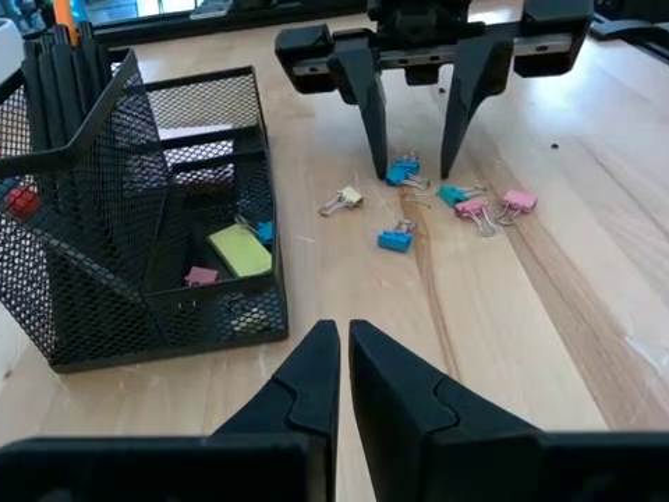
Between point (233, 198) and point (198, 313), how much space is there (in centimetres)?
10.7

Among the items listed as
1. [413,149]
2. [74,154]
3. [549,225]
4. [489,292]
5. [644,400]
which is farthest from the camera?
[413,149]

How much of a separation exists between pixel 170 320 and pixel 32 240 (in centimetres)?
5.8

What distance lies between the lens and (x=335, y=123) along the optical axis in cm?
34.6

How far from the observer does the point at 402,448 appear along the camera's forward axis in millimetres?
69

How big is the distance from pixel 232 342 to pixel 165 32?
550mm

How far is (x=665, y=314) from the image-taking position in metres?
0.188

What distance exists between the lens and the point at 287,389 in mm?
70

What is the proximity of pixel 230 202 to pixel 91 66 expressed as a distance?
10.3 centimetres

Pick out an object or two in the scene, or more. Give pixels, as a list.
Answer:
- organizer [126, 209]

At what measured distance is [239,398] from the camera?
17.1cm

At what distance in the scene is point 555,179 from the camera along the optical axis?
266 mm

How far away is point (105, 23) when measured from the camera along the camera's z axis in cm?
62.6

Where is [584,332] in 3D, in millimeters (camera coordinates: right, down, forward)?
(98, 32, 184)

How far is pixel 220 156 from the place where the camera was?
0.279 m

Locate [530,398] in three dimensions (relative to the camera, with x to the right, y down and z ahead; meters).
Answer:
(0.069, 0.052, 0.164)

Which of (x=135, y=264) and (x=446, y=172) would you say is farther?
(x=446, y=172)

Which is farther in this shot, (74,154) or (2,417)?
(2,417)
